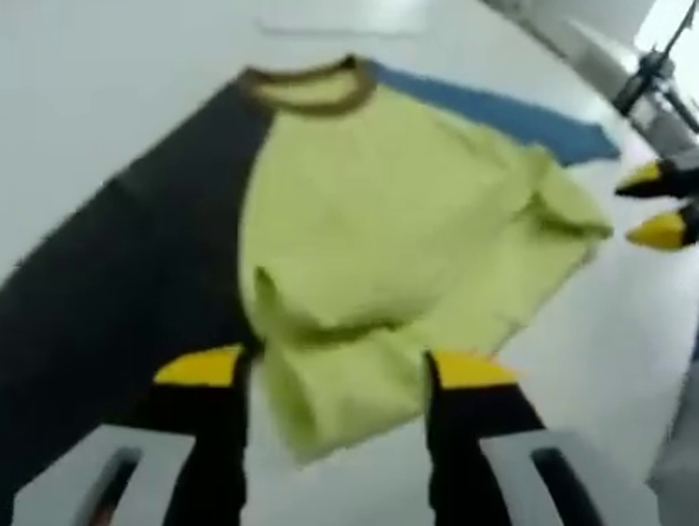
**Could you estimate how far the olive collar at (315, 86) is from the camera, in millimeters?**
It's 284 millimeters away.

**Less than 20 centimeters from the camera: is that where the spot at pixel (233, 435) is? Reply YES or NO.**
YES.

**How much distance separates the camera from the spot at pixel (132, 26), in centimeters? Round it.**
I'd say 27 centimeters.

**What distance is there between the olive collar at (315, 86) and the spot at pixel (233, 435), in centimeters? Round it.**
28 centimeters or so.

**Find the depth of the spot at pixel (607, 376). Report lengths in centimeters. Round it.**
The camera is 22 centimeters from the spot at pixel (607, 376).

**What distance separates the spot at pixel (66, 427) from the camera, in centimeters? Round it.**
Somewhere near 11 centimeters.

